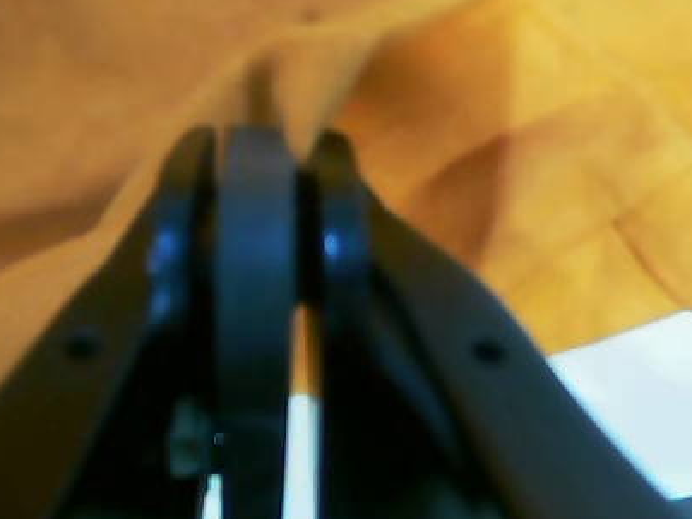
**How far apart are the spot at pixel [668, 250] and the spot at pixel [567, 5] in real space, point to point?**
5.1 cm

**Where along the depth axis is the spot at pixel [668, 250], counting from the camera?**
18.2 cm

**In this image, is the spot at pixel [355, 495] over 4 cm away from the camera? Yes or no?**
yes

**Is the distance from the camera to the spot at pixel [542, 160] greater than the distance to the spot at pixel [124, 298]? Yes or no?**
yes

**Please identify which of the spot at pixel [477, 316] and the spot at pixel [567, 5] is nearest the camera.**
the spot at pixel [477, 316]

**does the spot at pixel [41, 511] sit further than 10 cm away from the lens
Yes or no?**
no

